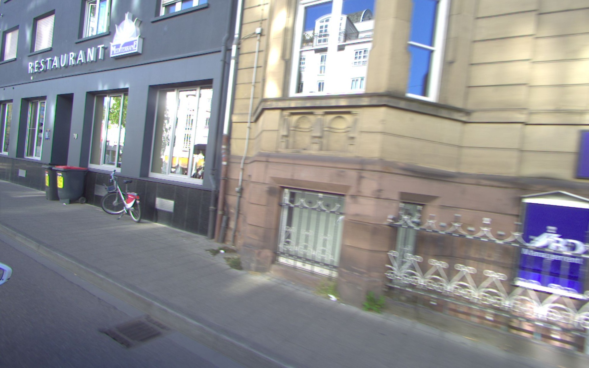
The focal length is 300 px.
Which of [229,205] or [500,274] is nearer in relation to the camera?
[500,274]

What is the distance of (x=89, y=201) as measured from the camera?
9082mm

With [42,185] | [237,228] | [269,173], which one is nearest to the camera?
[269,173]

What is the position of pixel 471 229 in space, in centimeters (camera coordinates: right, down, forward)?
(195, 40, 335)

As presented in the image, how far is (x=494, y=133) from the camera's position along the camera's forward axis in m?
4.00

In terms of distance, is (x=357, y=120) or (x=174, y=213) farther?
(x=174, y=213)

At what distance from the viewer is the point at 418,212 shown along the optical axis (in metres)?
4.26

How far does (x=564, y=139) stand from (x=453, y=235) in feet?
6.14

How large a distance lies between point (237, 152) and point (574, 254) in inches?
209

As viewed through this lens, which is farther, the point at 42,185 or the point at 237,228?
the point at 42,185

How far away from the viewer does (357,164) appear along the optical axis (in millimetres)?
3903

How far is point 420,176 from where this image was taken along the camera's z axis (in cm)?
392

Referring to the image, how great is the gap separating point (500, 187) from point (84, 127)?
11.2m

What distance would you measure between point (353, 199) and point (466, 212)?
5.16 ft

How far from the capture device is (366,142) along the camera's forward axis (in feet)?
12.9

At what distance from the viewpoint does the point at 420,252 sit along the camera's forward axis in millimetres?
4128

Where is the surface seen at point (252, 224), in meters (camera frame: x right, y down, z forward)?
(-0.69, 0.49, 4.77)

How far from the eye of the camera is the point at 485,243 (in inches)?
132

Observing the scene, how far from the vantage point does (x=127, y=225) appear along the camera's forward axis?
6877mm

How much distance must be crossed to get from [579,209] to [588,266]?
2.75 feet

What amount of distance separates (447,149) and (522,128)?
903mm

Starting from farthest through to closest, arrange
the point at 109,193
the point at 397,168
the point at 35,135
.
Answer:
the point at 35,135 > the point at 109,193 > the point at 397,168

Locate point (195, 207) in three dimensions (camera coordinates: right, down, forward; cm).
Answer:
(-223, 33, 675)
